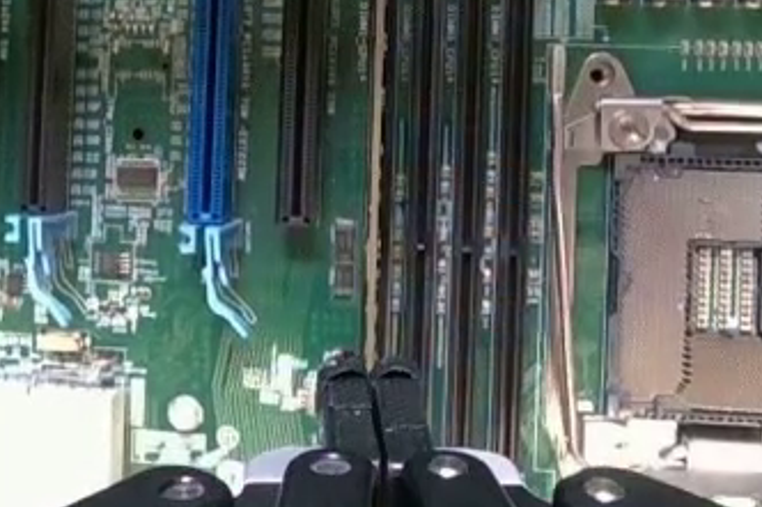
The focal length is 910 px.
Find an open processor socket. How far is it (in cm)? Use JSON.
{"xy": [724, 271], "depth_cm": 19.8}
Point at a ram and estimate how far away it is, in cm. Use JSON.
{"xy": [379, 108], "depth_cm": 20.5}
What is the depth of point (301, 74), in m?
0.21
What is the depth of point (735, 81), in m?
0.20
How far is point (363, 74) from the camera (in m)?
0.21
